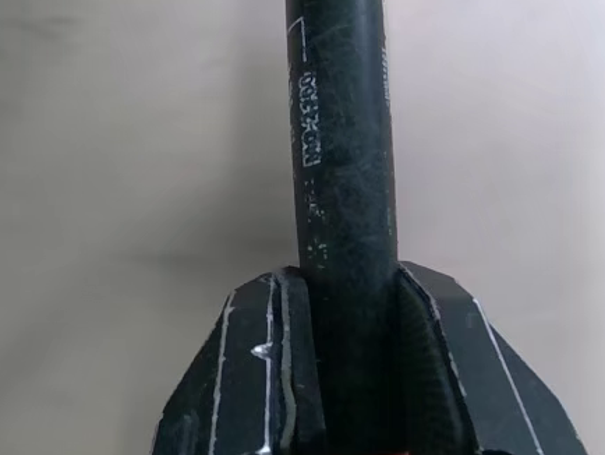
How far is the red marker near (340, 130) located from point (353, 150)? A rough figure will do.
Approximately 4 mm

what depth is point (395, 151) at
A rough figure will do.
Approximately 107 mm

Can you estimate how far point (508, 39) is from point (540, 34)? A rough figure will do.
Approximately 7 mm

